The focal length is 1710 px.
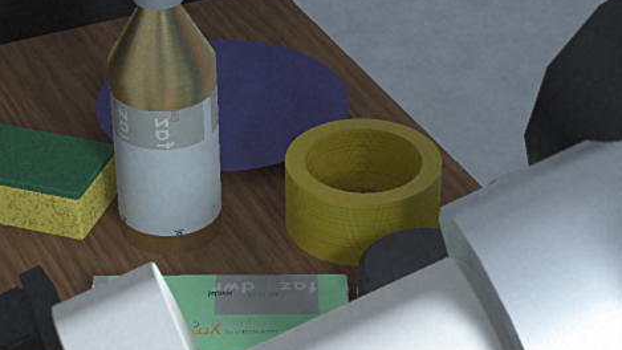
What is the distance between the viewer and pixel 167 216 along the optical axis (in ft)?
3.521

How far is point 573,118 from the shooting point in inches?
15.63

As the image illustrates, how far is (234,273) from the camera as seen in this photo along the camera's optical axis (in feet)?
3.521

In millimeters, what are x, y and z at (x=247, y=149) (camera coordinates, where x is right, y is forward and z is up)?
(-44, 1186, 18)

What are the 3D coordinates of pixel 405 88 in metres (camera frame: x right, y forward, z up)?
(0.163, 2.963, 0.150)

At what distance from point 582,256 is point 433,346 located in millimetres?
38

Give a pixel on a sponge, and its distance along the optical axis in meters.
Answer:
(33, 179), 1.093 meters

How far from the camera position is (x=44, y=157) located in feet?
3.659

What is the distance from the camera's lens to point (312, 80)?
49.21 inches

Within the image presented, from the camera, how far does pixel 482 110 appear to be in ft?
9.521

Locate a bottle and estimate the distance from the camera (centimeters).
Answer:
(165, 122), 103.5 centimeters

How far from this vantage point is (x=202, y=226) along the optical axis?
1088 millimetres

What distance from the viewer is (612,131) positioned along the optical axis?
38.3 cm
